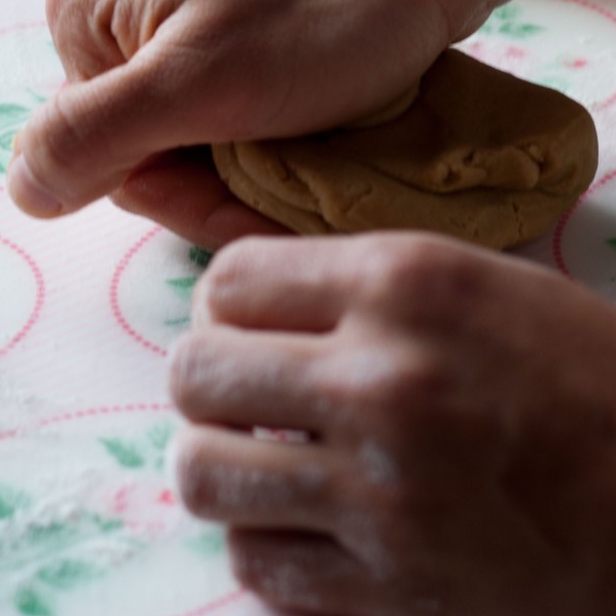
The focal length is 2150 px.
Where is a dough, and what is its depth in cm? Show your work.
Location: (431, 164)
Opposite edges: (228, 185), (595, 141)
Size in pixels = √((595 − 228)² + (185 − 141)²) = 370 px
True size ≈ 9.2 cm
Depth = focal length × true size ÷ size in pixels = 2150 × 9.2 ÷ 370 = 53.5 cm
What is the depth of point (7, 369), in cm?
51.6
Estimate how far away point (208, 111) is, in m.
0.51
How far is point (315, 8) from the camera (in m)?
0.52
